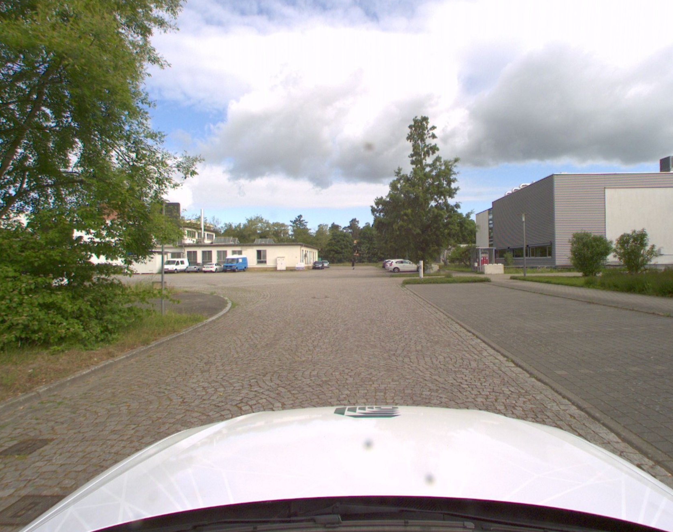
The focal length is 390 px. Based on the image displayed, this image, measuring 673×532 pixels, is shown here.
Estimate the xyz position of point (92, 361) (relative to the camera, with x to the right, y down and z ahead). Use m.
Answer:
(-3.60, 1.40, 6.14)

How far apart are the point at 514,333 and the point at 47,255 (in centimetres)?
813

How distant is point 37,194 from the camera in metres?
8.75

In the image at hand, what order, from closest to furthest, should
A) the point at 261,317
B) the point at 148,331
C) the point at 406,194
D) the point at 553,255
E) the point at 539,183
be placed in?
the point at 148,331 → the point at 261,317 → the point at 406,194 → the point at 553,255 → the point at 539,183

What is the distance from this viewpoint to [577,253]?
22.4 meters

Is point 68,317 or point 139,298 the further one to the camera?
point 139,298

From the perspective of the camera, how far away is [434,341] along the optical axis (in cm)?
717

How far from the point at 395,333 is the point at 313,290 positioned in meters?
13.5

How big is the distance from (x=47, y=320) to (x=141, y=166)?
8.54 ft

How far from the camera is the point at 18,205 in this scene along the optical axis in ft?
27.9

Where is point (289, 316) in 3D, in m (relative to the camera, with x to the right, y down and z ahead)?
(-1.24, 1.39, 11.01)

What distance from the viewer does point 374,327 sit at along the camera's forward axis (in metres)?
8.87

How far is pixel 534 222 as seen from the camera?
125 feet

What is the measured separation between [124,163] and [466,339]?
21.5 feet

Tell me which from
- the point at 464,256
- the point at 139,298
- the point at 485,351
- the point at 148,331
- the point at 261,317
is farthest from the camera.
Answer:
the point at 464,256

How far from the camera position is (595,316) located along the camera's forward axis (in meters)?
8.77

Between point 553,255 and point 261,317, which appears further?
point 553,255

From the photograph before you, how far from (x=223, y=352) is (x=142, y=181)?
3092 millimetres

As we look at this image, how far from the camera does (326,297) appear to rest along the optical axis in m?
17.0

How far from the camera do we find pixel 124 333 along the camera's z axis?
25.5ft

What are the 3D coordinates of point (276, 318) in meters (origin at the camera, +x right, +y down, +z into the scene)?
(-1.58, 1.39, 10.88)

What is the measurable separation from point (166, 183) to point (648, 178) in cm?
4093

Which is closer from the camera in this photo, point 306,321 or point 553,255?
point 306,321
